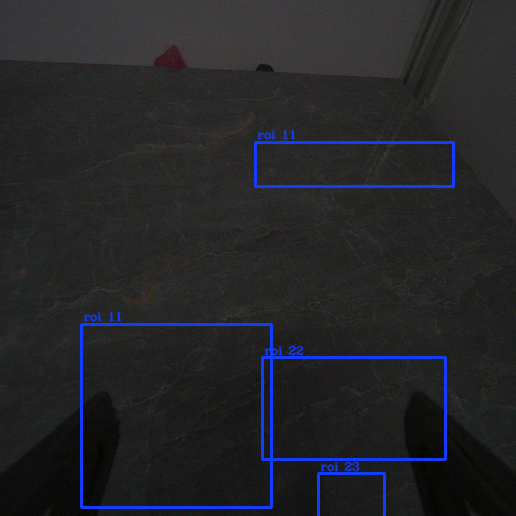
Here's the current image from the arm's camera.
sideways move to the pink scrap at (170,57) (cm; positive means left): 10.8
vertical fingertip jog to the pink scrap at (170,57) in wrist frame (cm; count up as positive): 11.1
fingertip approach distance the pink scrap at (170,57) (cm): 35.4
